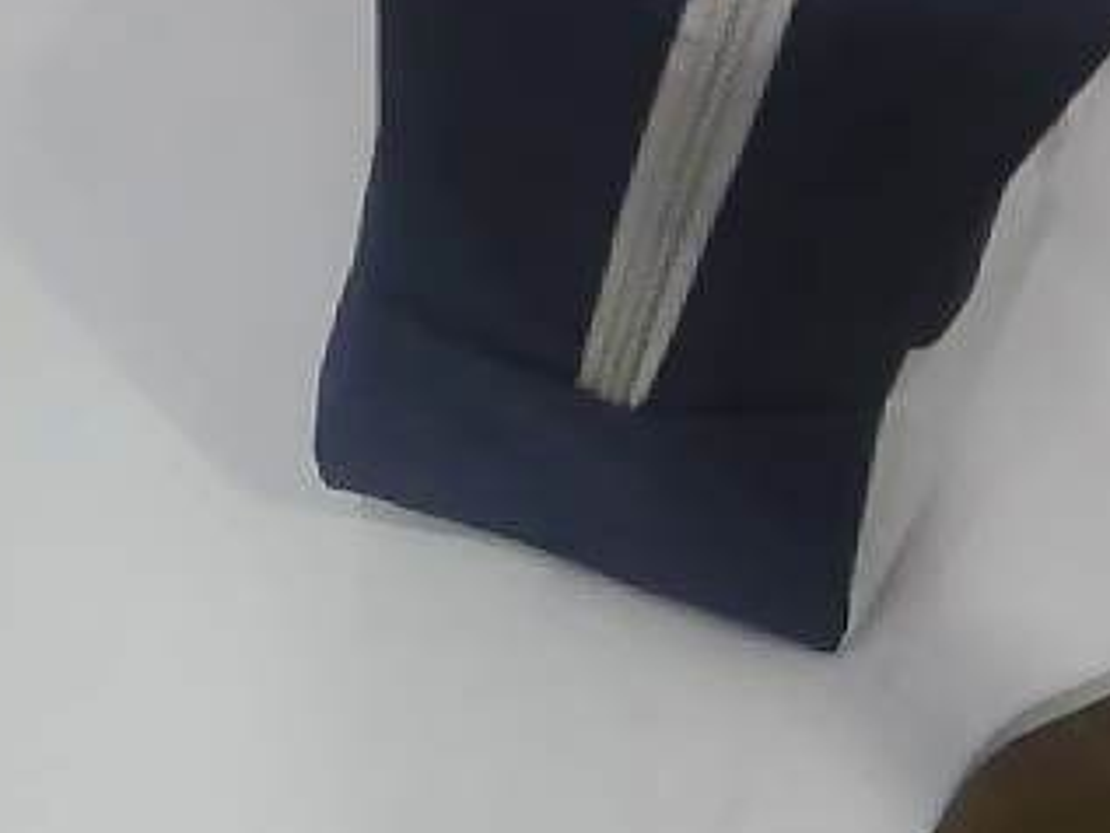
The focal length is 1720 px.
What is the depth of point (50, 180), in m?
0.51
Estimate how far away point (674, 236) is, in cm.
29.8
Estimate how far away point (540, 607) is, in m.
0.43
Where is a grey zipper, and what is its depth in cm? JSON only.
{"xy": [733, 19], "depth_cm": 26.2}
